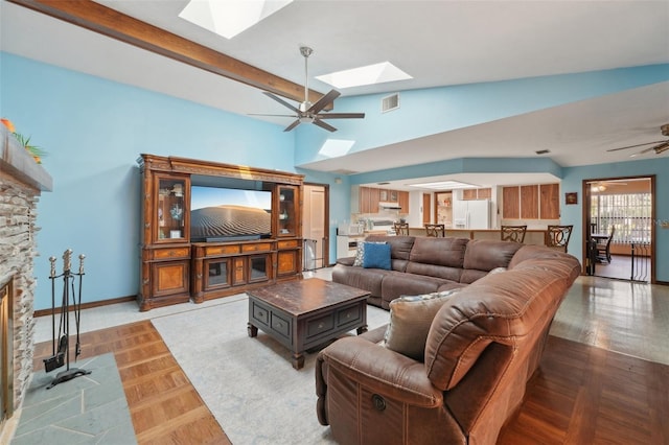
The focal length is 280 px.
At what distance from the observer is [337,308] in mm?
2633

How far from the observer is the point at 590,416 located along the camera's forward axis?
5.85 ft

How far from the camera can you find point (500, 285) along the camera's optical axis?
1097 millimetres

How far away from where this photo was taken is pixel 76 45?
3262 mm

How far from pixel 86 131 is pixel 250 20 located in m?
2.85

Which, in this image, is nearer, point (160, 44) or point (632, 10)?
point (632, 10)

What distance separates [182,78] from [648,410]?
232 inches

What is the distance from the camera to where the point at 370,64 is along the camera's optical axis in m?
3.31

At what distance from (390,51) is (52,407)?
4.00 meters

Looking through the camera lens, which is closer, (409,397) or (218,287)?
(409,397)

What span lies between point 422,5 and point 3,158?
262 centimetres

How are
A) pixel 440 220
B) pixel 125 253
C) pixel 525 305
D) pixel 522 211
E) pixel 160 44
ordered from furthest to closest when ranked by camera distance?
pixel 440 220 → pixel 522 211 → pixel 125 253 → pixel 160 44 → pixel 525 305

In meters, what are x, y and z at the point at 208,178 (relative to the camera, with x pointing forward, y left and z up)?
(4.79, 2.16, 0.76)

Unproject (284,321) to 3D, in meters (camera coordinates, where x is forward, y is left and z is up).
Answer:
(2.47, 0.44, -0.88)

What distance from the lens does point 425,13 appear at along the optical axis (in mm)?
2154

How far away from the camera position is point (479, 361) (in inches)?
41.3

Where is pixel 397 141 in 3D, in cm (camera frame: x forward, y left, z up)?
(423, -96, 123)

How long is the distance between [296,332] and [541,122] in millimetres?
3672

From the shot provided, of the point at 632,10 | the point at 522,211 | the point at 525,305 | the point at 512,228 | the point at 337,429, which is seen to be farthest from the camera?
the point at 522,211

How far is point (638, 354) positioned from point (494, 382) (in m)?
2.71

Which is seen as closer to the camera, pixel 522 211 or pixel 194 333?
pixel 194 333

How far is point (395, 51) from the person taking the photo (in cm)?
286

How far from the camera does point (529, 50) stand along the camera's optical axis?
2486 millimetres
